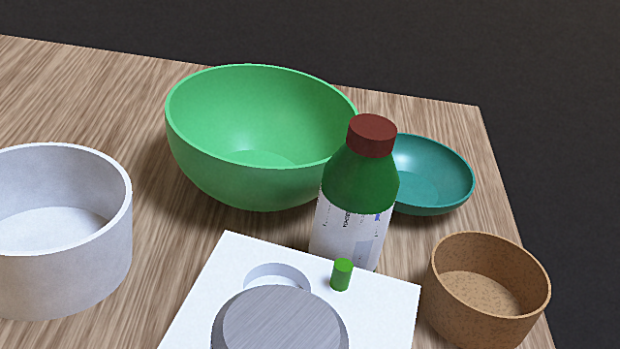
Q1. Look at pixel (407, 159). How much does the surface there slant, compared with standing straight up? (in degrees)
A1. 57

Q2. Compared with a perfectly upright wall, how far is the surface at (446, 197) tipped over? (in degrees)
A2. 62

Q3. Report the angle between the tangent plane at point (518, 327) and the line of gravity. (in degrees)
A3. 3

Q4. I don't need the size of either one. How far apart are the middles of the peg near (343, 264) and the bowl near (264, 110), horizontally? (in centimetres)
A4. 15

